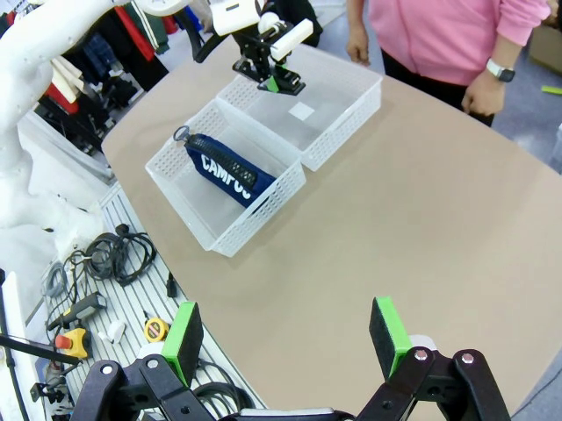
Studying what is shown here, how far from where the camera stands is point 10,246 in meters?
1.519

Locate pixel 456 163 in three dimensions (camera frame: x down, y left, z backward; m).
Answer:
(-0.089, -0.292, -0.475)

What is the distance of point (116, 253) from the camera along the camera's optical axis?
82.5 cm

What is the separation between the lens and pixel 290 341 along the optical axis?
0.454 m

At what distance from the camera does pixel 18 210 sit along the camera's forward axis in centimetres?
61.9

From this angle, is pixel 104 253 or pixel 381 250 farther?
pixel 104 253

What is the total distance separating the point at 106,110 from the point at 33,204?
2557mm

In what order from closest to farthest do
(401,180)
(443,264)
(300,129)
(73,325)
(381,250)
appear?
(443,264) → (381,250) → (401,180) → (300,129) → (73,325)

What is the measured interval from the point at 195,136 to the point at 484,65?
0.625 metres

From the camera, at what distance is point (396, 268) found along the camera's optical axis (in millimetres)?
444

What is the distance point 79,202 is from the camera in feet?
5.988

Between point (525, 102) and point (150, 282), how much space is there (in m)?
2.035

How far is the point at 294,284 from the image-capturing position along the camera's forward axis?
19.35 inches

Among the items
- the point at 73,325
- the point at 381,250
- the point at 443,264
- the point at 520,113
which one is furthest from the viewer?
the point at 520,113

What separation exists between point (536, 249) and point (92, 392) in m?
0.528

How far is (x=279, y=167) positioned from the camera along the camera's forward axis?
23.55 inches

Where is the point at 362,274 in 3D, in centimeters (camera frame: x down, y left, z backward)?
(8.5, -12.0, -46.0)

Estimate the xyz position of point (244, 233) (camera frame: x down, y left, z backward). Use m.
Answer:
(0.028, 0.061, -0.528)

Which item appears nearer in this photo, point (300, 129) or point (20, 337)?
point (300, 129)

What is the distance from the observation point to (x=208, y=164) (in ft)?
1.936

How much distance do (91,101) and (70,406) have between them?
260.7cm

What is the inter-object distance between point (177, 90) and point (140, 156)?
0.782ft

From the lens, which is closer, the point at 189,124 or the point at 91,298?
the point at 189,124
